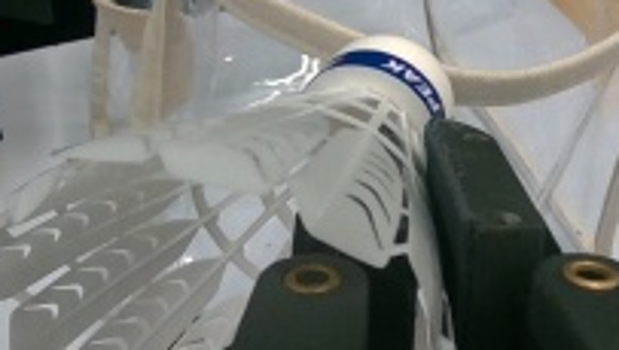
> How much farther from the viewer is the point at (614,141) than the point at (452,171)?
0.32 m
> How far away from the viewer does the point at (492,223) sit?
0.08 m
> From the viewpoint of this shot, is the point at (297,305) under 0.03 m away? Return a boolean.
false
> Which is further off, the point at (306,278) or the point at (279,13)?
the point at (279,13)
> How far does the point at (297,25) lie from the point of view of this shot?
0.16 m
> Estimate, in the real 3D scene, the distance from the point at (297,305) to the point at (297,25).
0.10 m
